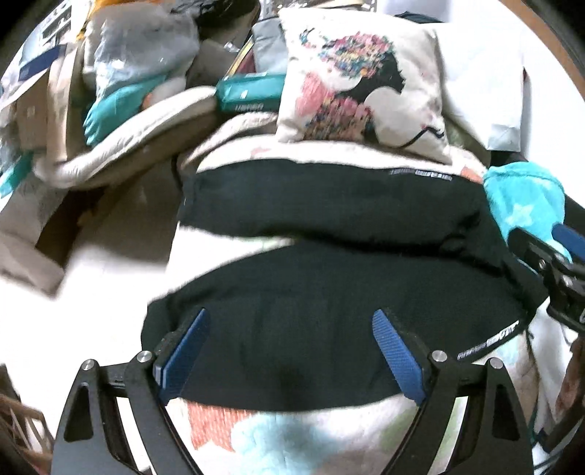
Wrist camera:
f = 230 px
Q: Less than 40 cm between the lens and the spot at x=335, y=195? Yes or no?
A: Yes
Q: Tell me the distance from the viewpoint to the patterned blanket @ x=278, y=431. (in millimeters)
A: 144 mm
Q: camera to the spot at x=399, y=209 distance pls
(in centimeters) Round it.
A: 27 cm
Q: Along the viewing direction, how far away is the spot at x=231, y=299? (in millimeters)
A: 217 mm
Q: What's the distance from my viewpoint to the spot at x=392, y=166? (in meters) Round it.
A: 0.36 m
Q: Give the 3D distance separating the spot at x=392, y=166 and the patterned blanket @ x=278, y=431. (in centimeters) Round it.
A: 42 cm
